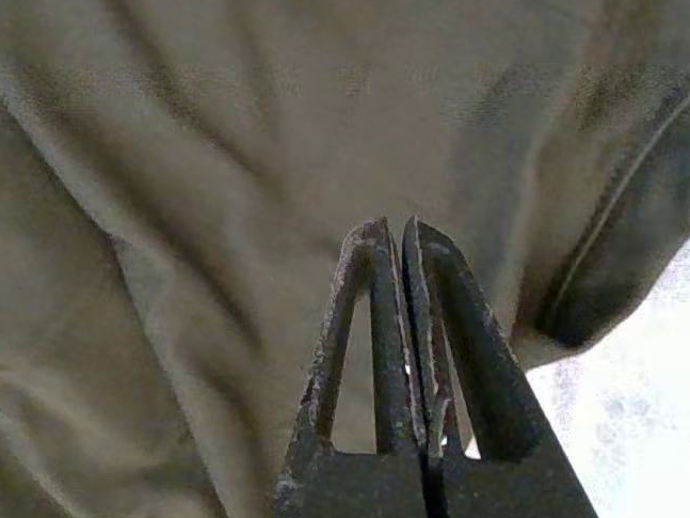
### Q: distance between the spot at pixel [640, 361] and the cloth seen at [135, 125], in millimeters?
Straight line: 155 mm.

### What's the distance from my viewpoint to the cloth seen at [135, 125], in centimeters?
Depth: 17.0 cm.

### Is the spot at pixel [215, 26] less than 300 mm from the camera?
Yes.

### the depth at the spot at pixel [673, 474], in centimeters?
I'd say 21.0 cm.

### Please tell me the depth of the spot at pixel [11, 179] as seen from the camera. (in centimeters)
Around 17.1 cm.

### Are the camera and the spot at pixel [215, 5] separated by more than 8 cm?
Yes.

